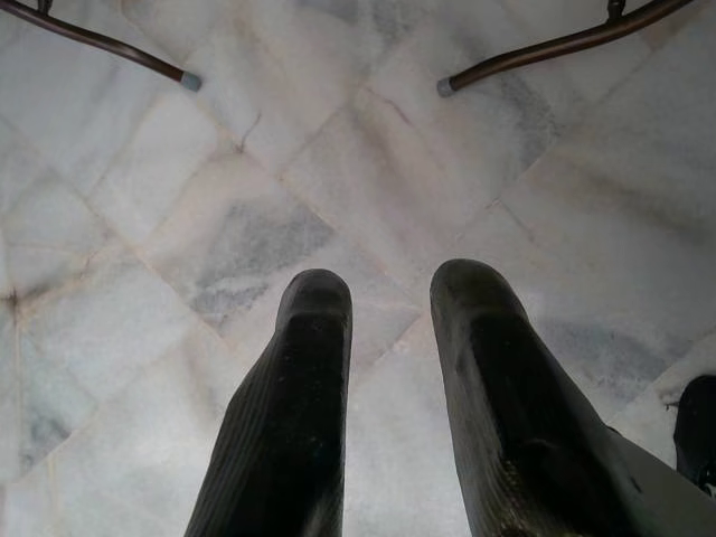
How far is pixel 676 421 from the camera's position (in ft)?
1.946

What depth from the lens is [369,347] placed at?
26.55 inches

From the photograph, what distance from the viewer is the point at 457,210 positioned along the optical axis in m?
0.669

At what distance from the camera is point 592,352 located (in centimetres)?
61.8

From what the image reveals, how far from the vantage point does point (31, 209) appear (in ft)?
2.691

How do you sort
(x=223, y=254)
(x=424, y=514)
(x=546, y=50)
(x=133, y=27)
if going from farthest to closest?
(x=133, y=27) → (x=223, y=254) → (x=424, y=514) → (x=546, y=50)

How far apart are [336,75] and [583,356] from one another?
21.96 inches

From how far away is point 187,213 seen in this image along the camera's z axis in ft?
2.466

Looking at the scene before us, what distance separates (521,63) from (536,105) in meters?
0.101

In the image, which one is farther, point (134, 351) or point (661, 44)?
point (134, 351)

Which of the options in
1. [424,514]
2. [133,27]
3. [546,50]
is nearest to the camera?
[546,50]

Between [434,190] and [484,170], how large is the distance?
0.256 feet

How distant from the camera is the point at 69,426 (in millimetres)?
757

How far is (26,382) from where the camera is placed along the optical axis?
78.1cm

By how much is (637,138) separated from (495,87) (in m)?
0.210

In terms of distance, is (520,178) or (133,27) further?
(133,27)

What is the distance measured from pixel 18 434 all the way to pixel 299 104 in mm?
729

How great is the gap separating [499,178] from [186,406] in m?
0.594

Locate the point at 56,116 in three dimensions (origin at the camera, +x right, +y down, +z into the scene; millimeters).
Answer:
(-560, -279, 837)

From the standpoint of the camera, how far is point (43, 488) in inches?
29.77

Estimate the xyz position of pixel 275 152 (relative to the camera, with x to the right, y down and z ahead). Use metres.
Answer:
(-0.136, -0.185, 0.731)

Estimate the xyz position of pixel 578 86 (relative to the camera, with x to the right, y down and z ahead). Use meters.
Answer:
(0.315, -0.263, 0.656)

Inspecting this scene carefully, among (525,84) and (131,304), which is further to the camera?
(131,304)
